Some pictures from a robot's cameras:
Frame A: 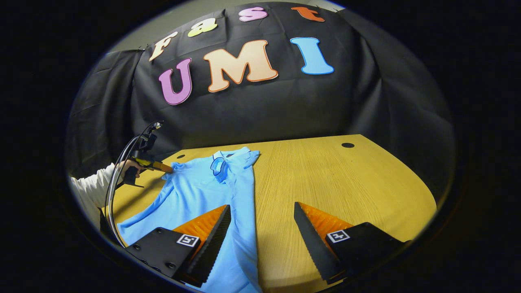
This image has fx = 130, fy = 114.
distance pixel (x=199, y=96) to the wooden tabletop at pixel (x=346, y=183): 761 mm
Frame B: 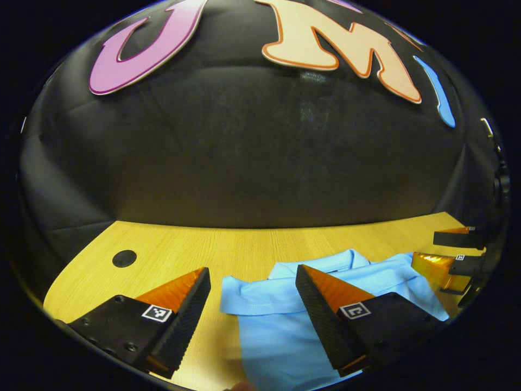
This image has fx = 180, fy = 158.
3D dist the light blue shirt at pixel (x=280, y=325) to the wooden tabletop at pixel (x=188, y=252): 195 mm
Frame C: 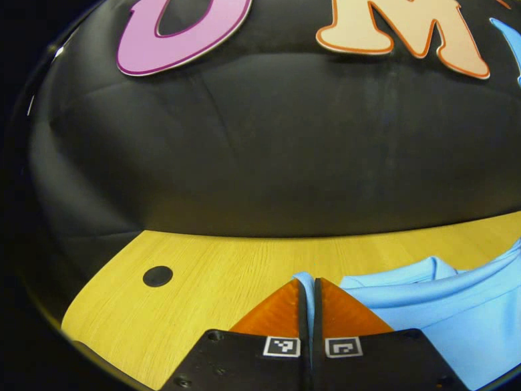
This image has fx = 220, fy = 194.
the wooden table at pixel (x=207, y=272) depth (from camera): 283 mm
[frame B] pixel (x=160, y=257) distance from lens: 238 mm
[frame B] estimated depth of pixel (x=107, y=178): 257 mm
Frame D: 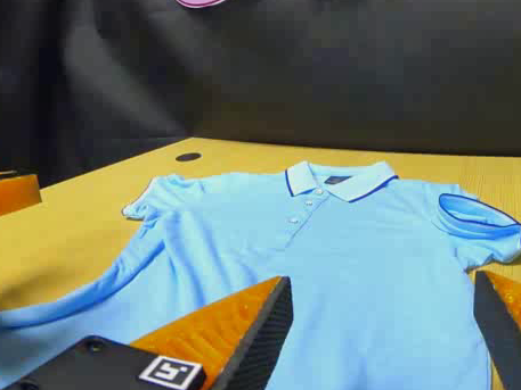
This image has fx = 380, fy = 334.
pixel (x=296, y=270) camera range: 346 mm
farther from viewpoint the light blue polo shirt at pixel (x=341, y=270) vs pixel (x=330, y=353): the light blue polo shirt at pixel (x=341, y=270)
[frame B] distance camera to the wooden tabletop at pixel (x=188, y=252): 258 mm
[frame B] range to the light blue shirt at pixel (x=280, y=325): 137 mm
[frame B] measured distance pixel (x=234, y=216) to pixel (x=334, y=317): 268 mm
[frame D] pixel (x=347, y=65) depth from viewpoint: 592 mm
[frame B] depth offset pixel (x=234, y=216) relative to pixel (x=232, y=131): 83 mm
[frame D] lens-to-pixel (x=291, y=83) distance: 670 mm
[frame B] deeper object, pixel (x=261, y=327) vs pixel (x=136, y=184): pixel (x=136, y=184)
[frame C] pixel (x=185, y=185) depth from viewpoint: 324 mm
